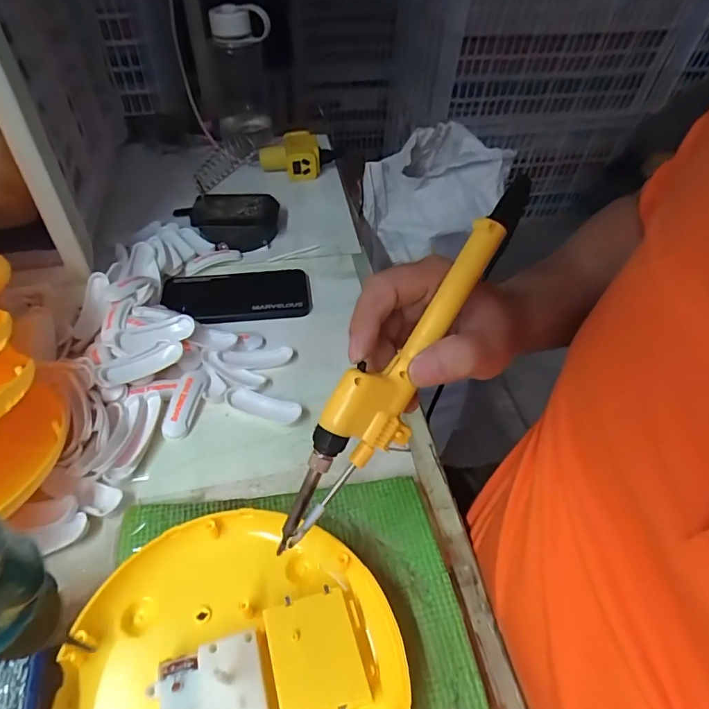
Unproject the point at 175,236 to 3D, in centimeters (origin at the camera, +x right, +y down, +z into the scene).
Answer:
(-22.9, -14.9, 56.7)

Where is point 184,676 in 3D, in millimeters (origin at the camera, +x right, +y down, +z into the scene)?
(-89, 169, 225)

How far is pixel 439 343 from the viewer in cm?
24.0

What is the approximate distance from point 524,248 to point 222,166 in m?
1.71

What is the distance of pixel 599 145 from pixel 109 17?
65.42 inches

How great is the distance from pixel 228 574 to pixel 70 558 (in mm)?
123

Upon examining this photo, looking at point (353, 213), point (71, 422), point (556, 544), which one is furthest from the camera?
point (353, 213)

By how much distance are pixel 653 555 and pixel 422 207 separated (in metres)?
0.66

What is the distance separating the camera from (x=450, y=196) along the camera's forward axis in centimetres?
77.6

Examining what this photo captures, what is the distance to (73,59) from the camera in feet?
1.86

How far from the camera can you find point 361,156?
236.4 cm

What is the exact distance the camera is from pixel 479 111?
1.64 metres

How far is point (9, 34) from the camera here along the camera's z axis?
1.405 feet

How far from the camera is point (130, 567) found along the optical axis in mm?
261

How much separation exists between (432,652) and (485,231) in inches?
9.68

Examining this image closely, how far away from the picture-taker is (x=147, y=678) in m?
0.24

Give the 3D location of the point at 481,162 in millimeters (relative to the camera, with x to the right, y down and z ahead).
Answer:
(204, -310, 756)

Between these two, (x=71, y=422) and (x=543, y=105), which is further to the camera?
(x=543, y=105)

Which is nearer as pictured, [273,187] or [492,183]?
[273,187]

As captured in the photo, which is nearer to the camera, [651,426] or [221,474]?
[651,426]

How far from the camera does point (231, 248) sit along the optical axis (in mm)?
558

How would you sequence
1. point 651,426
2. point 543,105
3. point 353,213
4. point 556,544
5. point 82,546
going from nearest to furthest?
point 651,426, point 556,544, point 82,546, point 353,213, point 543,105

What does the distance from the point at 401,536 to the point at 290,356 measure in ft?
0.66
